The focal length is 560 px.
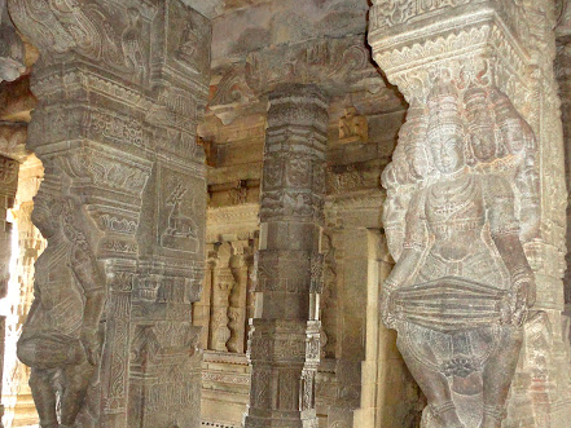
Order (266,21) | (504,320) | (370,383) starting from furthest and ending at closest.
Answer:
(370,383), (266,21), (504,320)

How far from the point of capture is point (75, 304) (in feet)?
12.2

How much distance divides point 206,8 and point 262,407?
3.77 metres

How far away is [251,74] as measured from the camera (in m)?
6.29

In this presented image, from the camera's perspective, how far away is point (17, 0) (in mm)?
3848

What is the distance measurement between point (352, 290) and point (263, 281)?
10.2 ft

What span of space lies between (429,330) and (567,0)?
3641mm

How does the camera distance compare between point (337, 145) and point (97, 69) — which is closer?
point (97, 69)

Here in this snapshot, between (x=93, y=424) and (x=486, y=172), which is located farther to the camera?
(x=93, y=424)

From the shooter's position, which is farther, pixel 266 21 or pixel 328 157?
pixel 328 157

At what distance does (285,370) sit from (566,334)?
275 centimetres

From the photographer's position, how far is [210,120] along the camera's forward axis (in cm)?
1087

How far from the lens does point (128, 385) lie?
12.7 ft

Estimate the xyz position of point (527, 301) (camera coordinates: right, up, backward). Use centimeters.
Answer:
(124, -45, -278)

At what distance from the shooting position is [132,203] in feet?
13.3

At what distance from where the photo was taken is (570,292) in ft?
17.8

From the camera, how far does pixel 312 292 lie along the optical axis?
590 centimetres

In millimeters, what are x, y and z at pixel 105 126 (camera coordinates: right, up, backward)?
(-1227, 596, -3932)

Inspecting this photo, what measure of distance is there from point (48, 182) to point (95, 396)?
1475 mm

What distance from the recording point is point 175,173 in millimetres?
4440

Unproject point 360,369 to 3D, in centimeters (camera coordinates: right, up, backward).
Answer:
(114, -235, -830)

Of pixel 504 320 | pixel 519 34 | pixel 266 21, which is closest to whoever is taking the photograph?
pixel 504 320

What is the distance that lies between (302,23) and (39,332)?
4.15 metres
